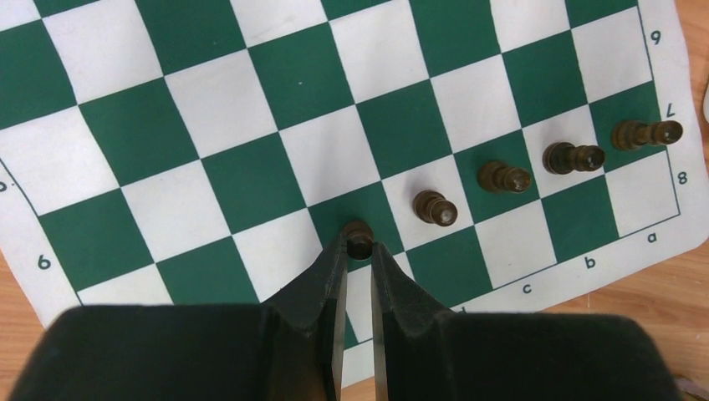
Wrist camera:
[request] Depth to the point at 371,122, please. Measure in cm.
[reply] 16.7
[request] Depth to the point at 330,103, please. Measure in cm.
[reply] 16.3
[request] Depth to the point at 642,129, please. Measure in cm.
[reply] 16.7
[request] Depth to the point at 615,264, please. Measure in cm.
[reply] 19.2
